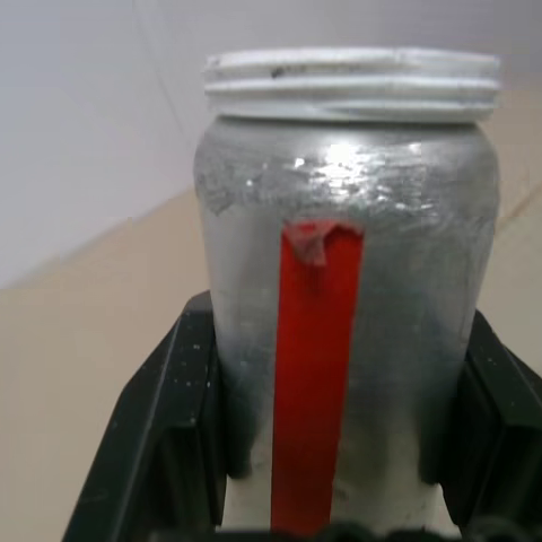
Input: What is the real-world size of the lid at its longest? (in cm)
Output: roughly 3.9 centimetres
